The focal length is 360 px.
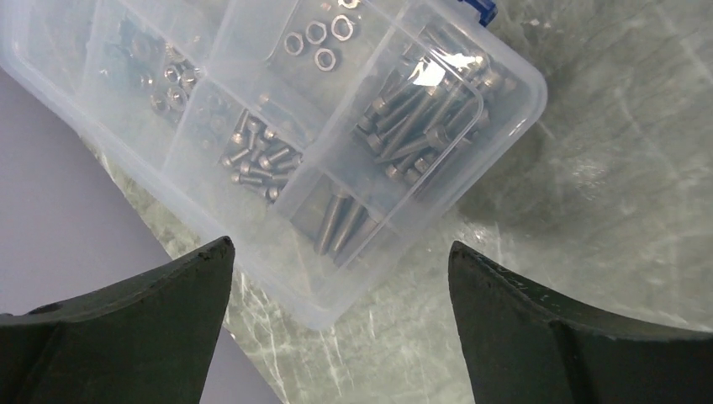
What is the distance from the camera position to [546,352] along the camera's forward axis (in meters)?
0.07

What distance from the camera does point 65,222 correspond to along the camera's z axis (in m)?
0.24

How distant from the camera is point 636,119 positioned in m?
0.13

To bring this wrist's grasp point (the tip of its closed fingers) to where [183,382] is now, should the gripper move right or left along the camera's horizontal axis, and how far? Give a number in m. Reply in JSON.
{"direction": "left", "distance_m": 0.045}

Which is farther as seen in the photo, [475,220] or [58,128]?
[58,128]

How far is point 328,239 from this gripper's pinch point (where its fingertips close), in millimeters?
45

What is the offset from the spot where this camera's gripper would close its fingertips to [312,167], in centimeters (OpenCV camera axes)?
(-1.5, -3.6, 3.2)

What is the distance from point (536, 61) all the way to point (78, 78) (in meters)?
0.20

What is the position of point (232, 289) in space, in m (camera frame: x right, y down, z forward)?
(-0.082, 0.057, 0.241)

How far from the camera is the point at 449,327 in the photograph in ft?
0.63

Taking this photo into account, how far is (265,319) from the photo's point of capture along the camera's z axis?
241 mm

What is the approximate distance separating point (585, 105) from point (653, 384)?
0.11 metres

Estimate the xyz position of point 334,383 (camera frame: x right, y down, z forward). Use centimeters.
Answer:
(-1.4, 12.0, 24.1)

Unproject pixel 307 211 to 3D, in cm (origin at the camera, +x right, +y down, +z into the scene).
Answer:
(-2.5, 0.4, 19.2)

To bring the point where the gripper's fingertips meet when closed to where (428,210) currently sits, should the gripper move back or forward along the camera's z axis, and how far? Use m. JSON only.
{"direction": "forward", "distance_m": 0.021}

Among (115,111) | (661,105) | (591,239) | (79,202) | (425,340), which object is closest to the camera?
(661,105)

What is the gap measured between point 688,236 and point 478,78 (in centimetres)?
10.0

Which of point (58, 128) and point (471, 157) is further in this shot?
point (58, 128)

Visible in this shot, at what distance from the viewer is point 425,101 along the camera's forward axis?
0.15 m

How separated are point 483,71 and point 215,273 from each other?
0.413 feet

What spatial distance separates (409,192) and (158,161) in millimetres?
120

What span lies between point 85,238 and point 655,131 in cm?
31.5

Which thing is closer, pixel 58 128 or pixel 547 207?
pixel 547 207

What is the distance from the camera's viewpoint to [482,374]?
4.26 inches

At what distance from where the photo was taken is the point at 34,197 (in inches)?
9.06

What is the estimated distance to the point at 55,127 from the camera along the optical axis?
0.843 ft

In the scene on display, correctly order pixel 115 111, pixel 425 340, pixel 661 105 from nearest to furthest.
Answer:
pixel 661 105, pixel 115 111, pixel 425 340
